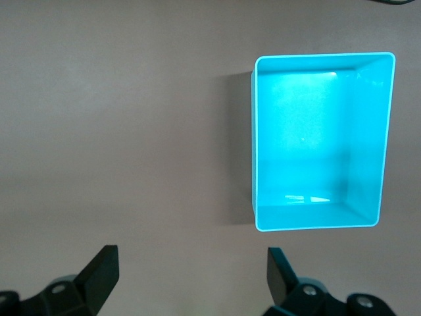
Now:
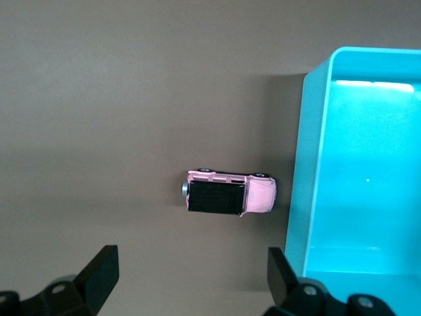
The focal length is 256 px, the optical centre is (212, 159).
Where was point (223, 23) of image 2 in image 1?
[194, 44]
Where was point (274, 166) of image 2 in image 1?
[238, 136]
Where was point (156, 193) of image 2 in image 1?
[161, 162]
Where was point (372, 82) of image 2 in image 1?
[296, 73]
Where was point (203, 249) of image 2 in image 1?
[197, 199]
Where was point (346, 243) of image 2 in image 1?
[294, 185]
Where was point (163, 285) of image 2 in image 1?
[172, 227]
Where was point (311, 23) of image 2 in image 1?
[251, 38]
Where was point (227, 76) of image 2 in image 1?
[200, 79]
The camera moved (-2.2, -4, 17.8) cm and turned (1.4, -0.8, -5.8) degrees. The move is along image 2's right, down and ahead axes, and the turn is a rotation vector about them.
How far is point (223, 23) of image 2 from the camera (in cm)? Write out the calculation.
In image 1: (194, 44)
Lens distortion: small
Corrected for the turn = (194, 44) rotated by (-1.4, 0.8, 5.8) degrees = (209, 50)
Shift in y = 50 - 23 = 27 px
Pixels from centre = 50 - 159 = -109 px
Depth = (focal length · move down - pixels from centre · move ahead) / shift = (256 · (-4) - (-109) · 17.8) / 27 = (-1024 - (-1940.2)) / 27 = 916.2 / 27 = 33.9 cm
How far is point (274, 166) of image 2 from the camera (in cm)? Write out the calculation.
In image 1: (238, 136)
Lens distortion: small
Corrected for the turn = (238, 136) rotated by (-1.4, 0.8, 5.8) degrees = (243, 145)
Shift in x = 243 - 274 = -31 px
Pixels from centre = 243 - 212 = 31 px
Depth = (focal length · move right - pixels from centre · move ahead) / shift = (256 · (-2.2) - 31 · 17.8) / (-31) = (-563.2 - 551.8) / (-31) = -1115 / (-31) = 36.0 cm
